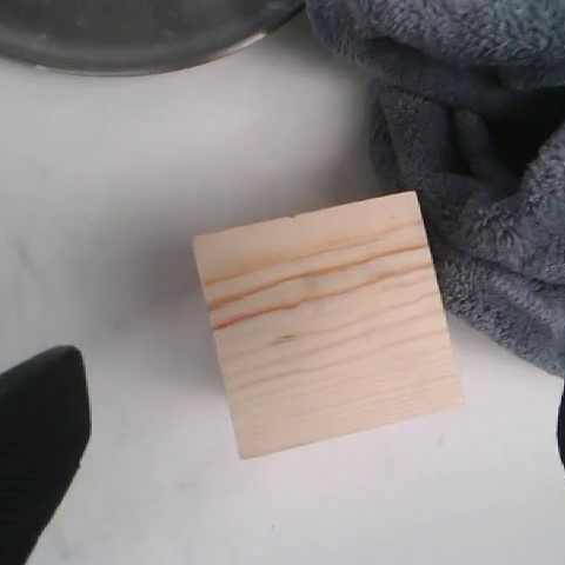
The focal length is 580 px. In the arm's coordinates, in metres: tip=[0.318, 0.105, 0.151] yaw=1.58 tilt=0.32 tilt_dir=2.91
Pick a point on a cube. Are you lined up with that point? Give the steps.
Cube: pixel (326, 321)
Going straight down, the gripper lands at: (301, 350)
Offset right in the picture ≈ 0.008 m
Offset up in the picture ≈ 0.010 m
Picture right, in the arm's axes = (cos(yaw), sin(yaw)) = (cos(1.58), sin(1.58)) = (-0.009, 1.000)
Picture up, in the arm's axes = (-sin(yaw), cos(yaw)) = (-1.000, -0.009)
Move = offset right × picture right + offset up × picture up = 0.008 × (-0.009, 1.000) + 0.010 × (-1.000, -0.009) = (-0.010, 0.008) m
Target = tip + move = (0.318, 0.105) + (-0.010, 0.008) = (0.308, 0.113) m
Length of the move = √((-0.010)² + 0.008²) = 0.013 m
Lined up (within 0.02 m)? 0.013 < 0.02, so yes
